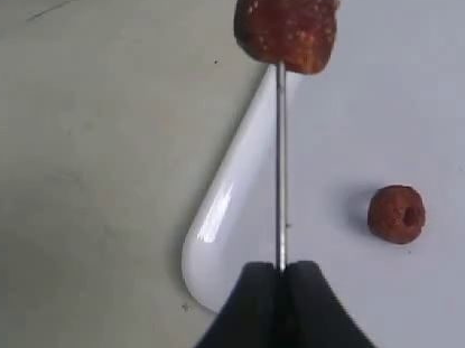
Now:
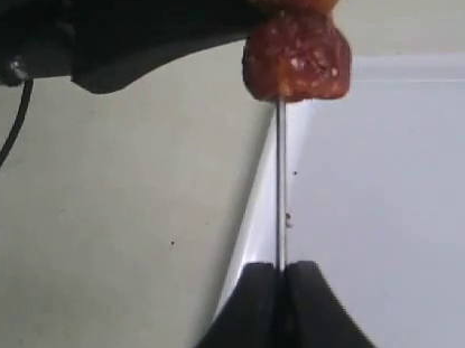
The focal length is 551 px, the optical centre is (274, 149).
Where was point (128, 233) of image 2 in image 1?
[177, 51]
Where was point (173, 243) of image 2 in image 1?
[216, 59]
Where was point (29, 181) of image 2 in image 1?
[92, 9]
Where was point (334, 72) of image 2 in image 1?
moved
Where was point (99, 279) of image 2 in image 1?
[146, 86]
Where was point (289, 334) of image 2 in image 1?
on the gripper
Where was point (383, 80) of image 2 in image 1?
out of view
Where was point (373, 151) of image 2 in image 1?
out of view
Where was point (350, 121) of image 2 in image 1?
out of view
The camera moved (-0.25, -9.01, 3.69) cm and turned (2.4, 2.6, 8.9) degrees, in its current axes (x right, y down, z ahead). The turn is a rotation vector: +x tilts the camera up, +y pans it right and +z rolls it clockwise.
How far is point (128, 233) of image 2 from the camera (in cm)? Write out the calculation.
In image 1: (177, 51)
Lens distortion: small
With the camera's turn undone = (177, 51) rotated by (-2.4, -2.6, -8.9) degrees = (139, 92)
Disparity in y = 92 − 233 = -141 px
Pixels from centre = 92 − 149 = -57 px
Depth = (focal length × move down − pixels from centre × move ahead) ÷ disparity = (551 × (-9.01) − (-57) × 3.69) ÷ (-141) = (-4964.51 − (-210.33)) ÷ (-141) = -4754.18 ÷ (-141) = 33.7 cm
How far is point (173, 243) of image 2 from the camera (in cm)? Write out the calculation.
In image 1: (216, 59)
Lens distortion: small
With the camera's turn undone = (216, 59) rotated by (-2.4, -2.6, -8.9) degrees = (180, 94)
Disparity in y = 94 − 243 = -149 px
Pixels from centre = 94 − 149 = -55 px
Depth = (focal length × move down − pixels from centre × move ahead) ÷ disparity = (551 × (-9.01) − (-55) × 3.69) ÷ (-149) = (-4964.51 − (-202.95)) ÷ (-149) = -4761.56 ÷ (-149) = 32.0 cm
